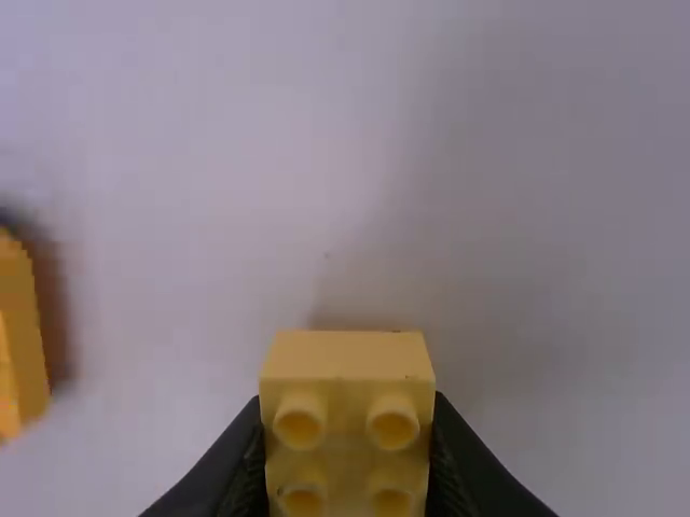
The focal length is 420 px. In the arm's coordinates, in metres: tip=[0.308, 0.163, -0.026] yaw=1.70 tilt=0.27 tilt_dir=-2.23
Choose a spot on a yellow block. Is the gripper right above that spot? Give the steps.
Yellow block: pixel (348, 361)
Where the gripper would land: (349, 418)
Offset right in the image ~ 0.002 m
Offset up in the image ~ 0.020 m
Image right, in the arm's axes = (cos(yaw), sin(yaw)) = (cos(1.70), sin(1.70)) = (-0.129, 0.992)
Image up, in the arm's axes = (-sin(yaw), cos(yaw)) = (-0.992, -0.129)
Move = offset right * image right + offset up * image up = 0.002 * (-0.129, 0.992) + 0.020 * (-0.992, -0.129) = (-0.020, -0.001) m
Target = tip + move = (0.308, 0.163) + (-0.020, -0.001) = (0.288, 0.162) m
Distance to move = sqrt((-0.020)**2 + (-0.001)**2) = 0.02002 m
Lined up (within 0.02 m)? 0.02002 >= 0.02, so no
